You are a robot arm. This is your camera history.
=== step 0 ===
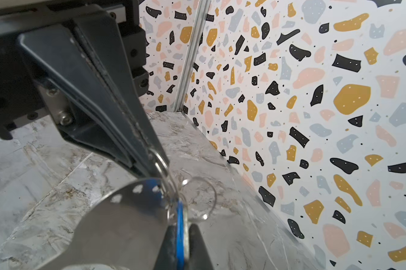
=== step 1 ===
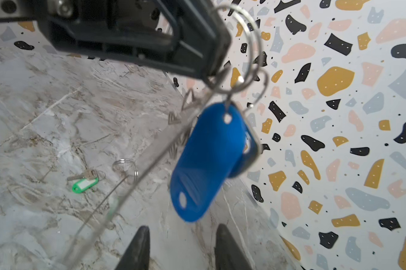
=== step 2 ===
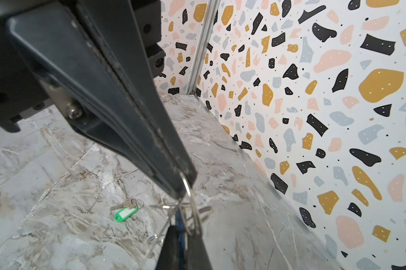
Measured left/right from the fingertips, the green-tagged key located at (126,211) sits 11.3 cm left.
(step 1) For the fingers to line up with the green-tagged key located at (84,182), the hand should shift 18.3 cm left.
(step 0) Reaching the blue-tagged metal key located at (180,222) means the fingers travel 0.0 cm right, 1.1 cm up and 0.3 cm back.
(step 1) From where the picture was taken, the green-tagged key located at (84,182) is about 38.7 cm away.
